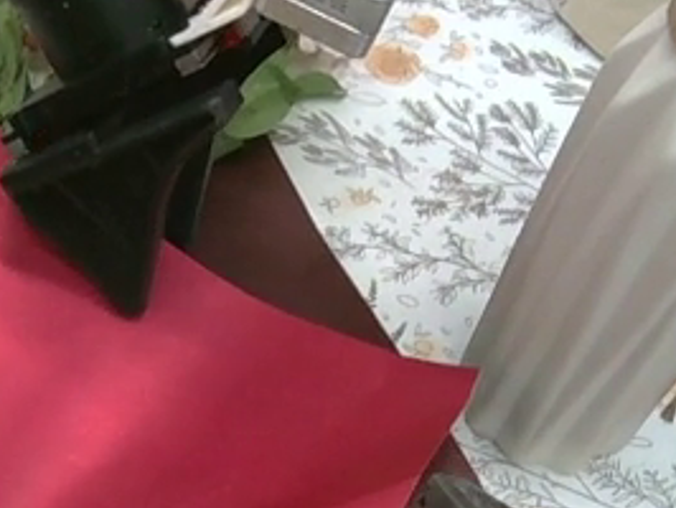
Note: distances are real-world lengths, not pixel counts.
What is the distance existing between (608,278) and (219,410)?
0.157m

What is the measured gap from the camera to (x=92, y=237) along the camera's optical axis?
401mm

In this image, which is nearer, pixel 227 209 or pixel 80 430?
pixel 80 430

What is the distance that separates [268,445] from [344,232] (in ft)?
0.492

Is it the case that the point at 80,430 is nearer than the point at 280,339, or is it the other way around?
the point at 80,430

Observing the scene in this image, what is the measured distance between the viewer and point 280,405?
412 mm

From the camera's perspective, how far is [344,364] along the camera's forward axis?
42.3cm

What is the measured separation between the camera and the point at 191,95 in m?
0.362

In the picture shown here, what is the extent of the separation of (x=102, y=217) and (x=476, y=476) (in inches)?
7.79

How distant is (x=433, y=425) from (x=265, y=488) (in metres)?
0.073

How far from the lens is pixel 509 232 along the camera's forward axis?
1.751 feet

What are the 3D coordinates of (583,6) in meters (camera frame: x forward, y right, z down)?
(0.610, 0.134, -0.137)

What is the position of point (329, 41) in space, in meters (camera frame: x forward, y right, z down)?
(0.354, -0.004, -0.071)

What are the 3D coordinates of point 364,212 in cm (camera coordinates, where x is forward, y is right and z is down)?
(53.0, 1.2, -2.1)

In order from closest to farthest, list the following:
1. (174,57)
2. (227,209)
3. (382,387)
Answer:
(174,57) → (382,387) → (227,209)

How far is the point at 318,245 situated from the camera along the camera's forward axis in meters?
0.513

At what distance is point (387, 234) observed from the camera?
20.58 inches

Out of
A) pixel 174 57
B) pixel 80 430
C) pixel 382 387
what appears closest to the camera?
pixel 174 57

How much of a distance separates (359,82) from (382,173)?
0.219 ft

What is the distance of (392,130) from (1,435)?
28.0cm

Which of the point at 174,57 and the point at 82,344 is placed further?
the point at 82,344

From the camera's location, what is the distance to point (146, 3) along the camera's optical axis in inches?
14.31

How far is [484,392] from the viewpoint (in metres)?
0.444
